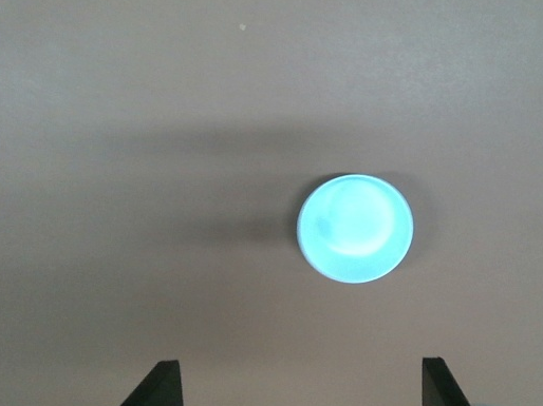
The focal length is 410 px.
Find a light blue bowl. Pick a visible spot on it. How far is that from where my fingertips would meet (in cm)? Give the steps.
Where the fingertips would meet: pixel (302, 366), depth: about 16.4 cm
Light blue bowl: pixel (355, 220), depth: about 47.1 cm
Forward = object depth - fingertip depth = 47.1 - 16.4 = 30.7 cm
Right of the fingertips: about 4.1 cm
Down from the fingertips: about -5.6 cm
Straight-line distance = sqrt(forward^2 + right^2 + down^2) = sqrt(30.7^2 + 4.1^2 + (-5.6)^2) = 31.5 cm
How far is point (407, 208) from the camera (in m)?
0.437
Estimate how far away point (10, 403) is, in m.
0.570
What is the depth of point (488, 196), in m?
0.465
